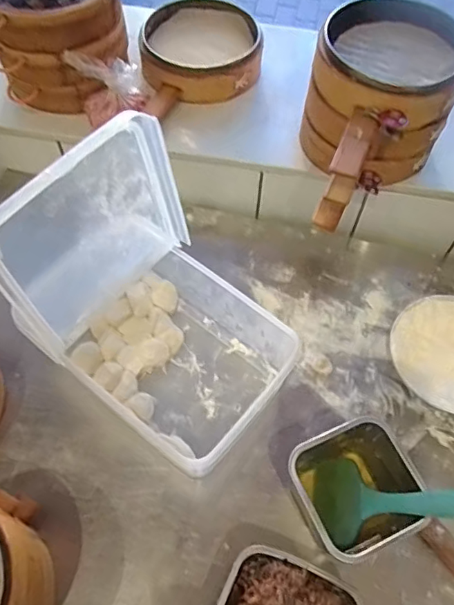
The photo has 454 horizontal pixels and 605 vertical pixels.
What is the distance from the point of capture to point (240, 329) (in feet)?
2.17

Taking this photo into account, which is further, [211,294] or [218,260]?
[218,260]

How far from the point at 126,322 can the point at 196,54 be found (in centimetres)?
41.7

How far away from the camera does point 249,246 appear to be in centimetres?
77.3

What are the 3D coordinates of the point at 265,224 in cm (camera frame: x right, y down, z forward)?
(6.0, -12.0, 80.2)

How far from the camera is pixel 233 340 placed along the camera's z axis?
687mm

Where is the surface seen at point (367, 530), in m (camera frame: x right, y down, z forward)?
(0.157, 0.253, 0.572)

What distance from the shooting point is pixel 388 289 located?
741 millimetres

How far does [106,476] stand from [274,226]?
0.43 metres

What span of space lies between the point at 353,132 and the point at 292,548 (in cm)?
47.1

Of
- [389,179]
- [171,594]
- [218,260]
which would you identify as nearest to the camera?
[171,594]

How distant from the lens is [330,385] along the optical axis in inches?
26.15

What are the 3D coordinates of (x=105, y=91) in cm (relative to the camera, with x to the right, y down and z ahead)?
(-16.9, -29.3, 72.6)

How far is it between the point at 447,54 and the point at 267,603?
65.4cm

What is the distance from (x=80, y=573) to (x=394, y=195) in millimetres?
620

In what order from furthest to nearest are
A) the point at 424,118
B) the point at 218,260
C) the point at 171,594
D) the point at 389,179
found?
1. the point at 218,260
2. the point at 389,179
3. the point at 424,118
4. the point at 171,594

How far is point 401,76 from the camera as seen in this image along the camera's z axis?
619 millimetres

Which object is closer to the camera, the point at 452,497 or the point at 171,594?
the point at 452,497

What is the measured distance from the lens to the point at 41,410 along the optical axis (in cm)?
64.1

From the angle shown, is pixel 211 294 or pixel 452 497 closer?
pixel 452 497

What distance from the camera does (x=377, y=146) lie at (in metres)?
0.64

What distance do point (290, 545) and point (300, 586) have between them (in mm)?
96

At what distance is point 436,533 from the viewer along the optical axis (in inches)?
22.05
